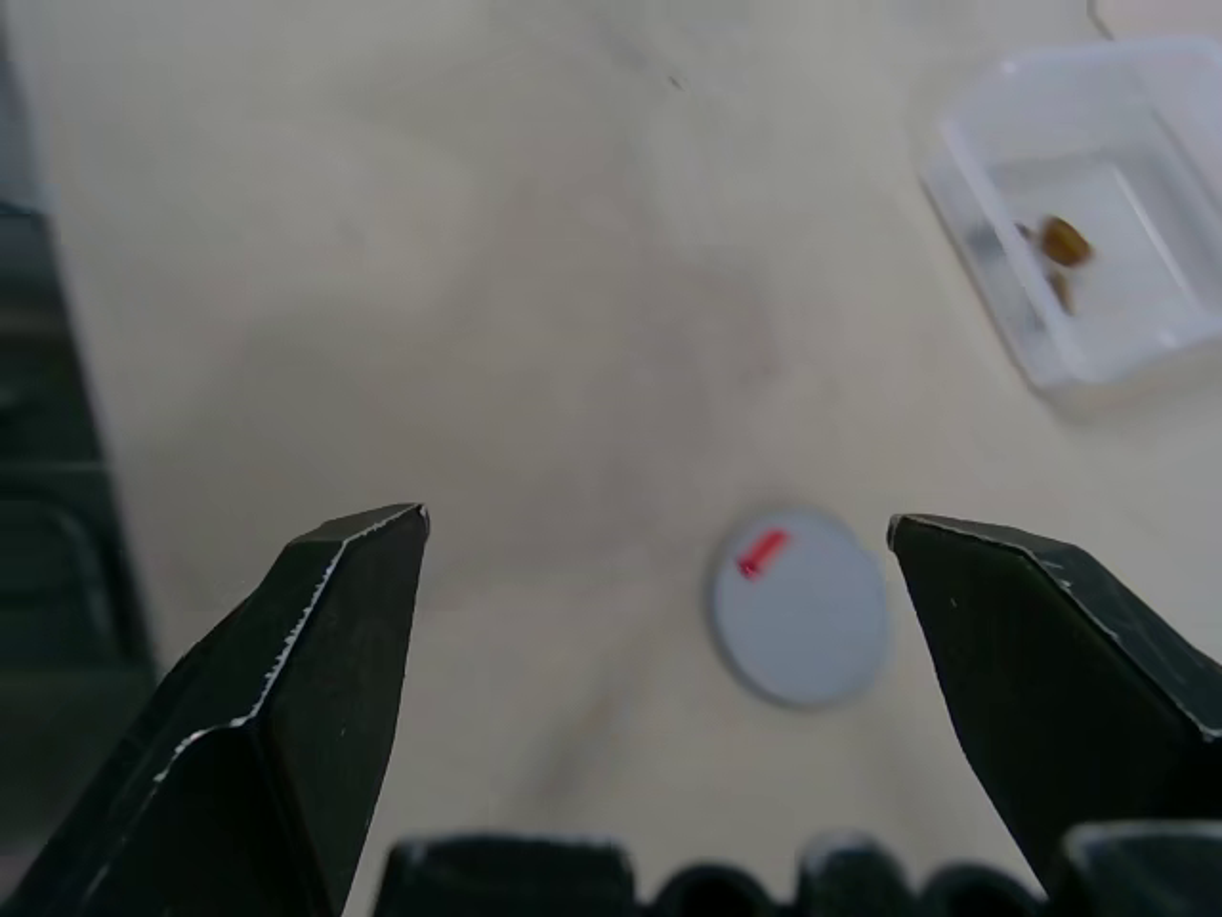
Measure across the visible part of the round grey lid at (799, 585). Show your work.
True size ≈ 5.2 cm
Endpoints: (799, 511), (799, 703)
Size in the image = 703 − 511 = 192 px
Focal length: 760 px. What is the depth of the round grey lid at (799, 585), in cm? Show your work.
Depth = focal length × true size ÷ size in the image = 760 × 5.2 ÷ 192 = 20.6 cm
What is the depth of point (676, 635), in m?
0.193
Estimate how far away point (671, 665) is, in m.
0.189
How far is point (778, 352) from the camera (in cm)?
23.1
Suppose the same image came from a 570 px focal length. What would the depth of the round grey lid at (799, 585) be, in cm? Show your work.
Depth = focal length × true size ÷ size in the image = 570 × 5.2 ÷ 192 = 15.4 cm
